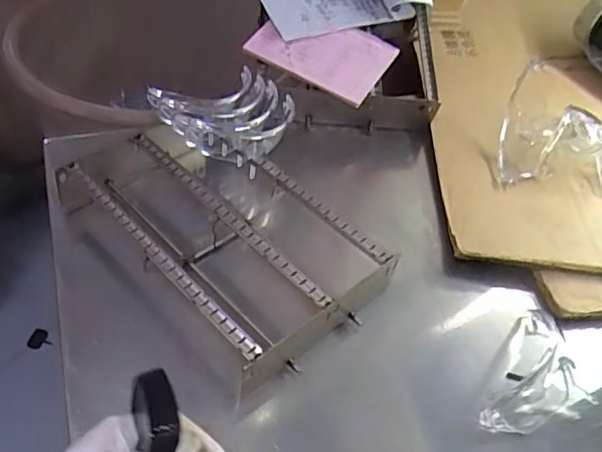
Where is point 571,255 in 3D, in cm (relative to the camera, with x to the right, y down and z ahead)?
(29.2, 3.4, 66.4)

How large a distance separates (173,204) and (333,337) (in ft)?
0.931

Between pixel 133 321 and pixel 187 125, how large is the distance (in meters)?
0.221

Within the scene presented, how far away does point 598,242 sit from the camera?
26.82 inches

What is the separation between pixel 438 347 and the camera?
58.7 cm

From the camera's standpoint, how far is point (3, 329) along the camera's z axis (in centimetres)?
136.9

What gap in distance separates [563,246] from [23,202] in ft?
4.541

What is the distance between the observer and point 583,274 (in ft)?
2.144

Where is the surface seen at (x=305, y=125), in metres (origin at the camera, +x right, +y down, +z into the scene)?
(0.004, -0.139, 0.804)

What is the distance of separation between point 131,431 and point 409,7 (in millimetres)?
707

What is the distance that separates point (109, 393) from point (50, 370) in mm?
978

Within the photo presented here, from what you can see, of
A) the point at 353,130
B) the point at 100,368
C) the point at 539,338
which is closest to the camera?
the point at 100,368

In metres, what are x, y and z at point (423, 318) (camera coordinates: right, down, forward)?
(0.124, 0.096, 0.601)

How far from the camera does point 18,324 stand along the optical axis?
1.375m

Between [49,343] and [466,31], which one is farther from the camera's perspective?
[49,343]

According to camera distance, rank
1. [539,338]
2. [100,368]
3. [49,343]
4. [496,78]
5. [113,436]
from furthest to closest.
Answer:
[49,343] → [496,78] → [539,338] → [100,368] → [113,436]

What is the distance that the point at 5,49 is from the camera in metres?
1.113

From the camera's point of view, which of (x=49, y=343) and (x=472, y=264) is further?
(x=49, y=343)

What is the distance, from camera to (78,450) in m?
0.348

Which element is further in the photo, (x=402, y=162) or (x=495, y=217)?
(x=402, y=162)

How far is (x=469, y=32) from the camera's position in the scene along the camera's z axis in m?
0.996

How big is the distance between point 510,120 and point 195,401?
51.8 cm

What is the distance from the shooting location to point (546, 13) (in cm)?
97.3
